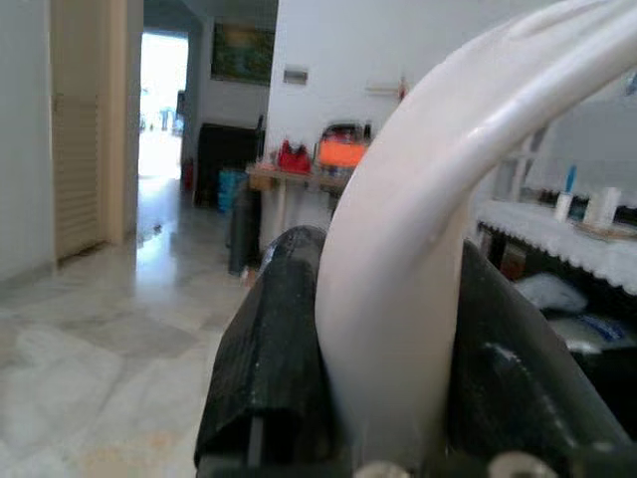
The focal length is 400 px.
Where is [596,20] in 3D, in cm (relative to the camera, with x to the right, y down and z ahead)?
(5.0, -3.8, 7.2)

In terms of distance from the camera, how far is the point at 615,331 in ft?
3.186

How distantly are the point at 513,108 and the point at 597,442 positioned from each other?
70 mm

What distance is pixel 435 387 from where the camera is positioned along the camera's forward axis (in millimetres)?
70

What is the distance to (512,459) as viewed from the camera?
0.089m

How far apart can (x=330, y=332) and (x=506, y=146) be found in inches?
2.04

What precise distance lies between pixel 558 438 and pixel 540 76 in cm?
7.3

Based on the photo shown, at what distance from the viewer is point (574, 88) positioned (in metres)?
0.076

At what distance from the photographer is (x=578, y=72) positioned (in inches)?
2.92

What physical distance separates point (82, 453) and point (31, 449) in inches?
4.65

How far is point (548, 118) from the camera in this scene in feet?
0.260

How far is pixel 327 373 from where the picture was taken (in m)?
0.067

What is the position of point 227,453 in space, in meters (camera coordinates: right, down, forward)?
(-0.020, 0.048, 0.088)

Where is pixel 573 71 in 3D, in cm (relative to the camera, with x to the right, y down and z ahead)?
(4.8, -3.0, 7.4)

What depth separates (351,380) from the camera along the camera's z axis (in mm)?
66

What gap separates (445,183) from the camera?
0.085 m
